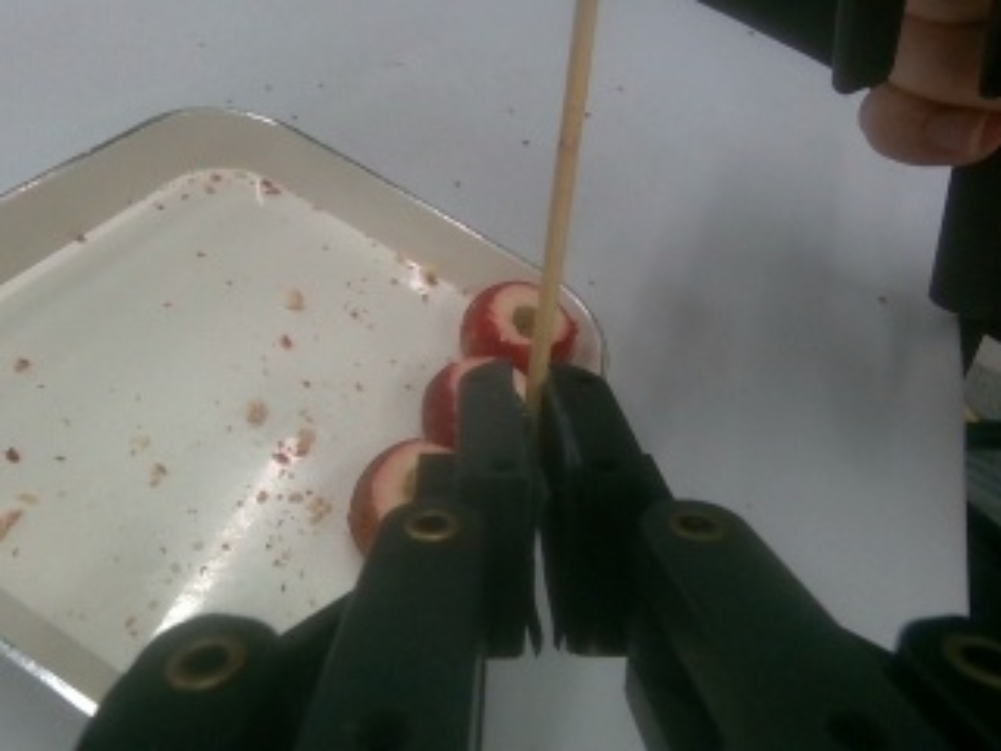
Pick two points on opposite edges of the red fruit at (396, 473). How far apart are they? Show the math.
Actual size ≈ 2.5 cm
Edges: (351, 527), (425, 441)
Size in the image = √((425 - 351)² + (527 - 441)²) = 113 px
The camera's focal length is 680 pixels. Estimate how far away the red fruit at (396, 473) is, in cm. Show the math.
Distance from the camera = focal length × actual size / size in the image = 680 × 2.5 / 113 = 15.0 cm
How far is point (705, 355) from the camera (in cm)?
22.7
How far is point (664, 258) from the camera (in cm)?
25.3
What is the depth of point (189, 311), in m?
0.178
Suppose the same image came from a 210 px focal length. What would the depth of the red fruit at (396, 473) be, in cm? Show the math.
Distance from the camera = focal length × actual size / size in the image = 210 × 2.5 / 113 = 4.6 cm
